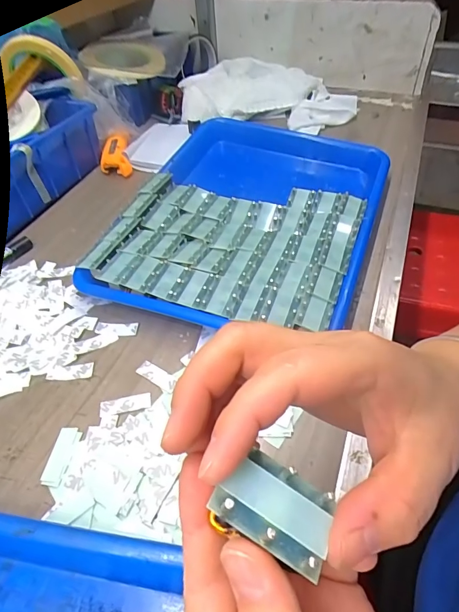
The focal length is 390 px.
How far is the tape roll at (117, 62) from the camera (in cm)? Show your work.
Edge pixels: (79, 58), (166, 61)
Physical span ≈ 12.5 cm
Span in the image = sqrt((166 - 79)^2 + (61 - 58)^2) = 87 px
Distance = focal length * physical span / span in the image = 390 * 12.5 / 87 = 56.0 cm
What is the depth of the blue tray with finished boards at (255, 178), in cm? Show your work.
Edge pixels: (74, 273), (362, 271)
Physical span ≈ 30.7 cm
Span in the image = sqrt((362 - 74)^2 + (273 - 271)^2) = 288 px
Distance = focal length * physical span / span in the image = 390 * 30.7 / 288 = 41.6 cm
